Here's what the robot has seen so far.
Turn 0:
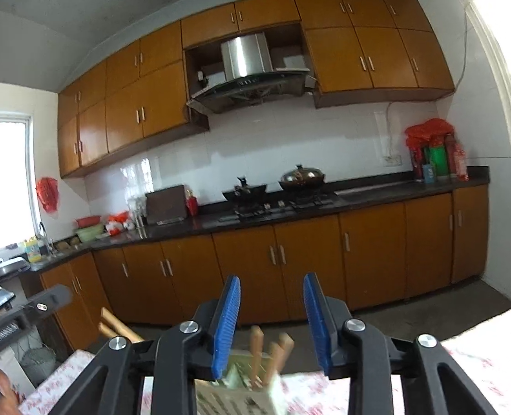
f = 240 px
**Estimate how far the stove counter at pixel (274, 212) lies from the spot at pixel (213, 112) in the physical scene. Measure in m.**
1.03

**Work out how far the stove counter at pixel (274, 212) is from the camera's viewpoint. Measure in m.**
1.47

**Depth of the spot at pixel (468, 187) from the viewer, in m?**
1.13

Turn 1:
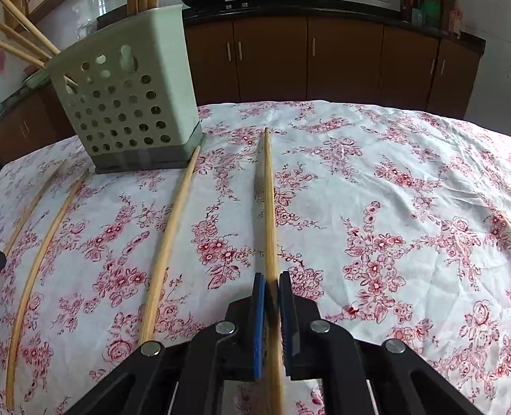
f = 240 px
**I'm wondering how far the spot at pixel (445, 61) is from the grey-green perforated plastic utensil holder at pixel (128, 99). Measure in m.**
1.65

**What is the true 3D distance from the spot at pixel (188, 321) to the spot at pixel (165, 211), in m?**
0.09

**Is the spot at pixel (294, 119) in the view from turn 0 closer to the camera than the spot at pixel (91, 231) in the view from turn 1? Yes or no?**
no

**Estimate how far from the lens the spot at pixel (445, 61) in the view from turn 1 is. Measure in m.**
0.91

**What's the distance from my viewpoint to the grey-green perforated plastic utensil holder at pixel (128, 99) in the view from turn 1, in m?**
0.17

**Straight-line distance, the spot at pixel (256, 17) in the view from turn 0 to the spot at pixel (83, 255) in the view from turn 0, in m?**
2.29

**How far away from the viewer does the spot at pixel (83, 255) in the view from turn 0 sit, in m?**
1.59

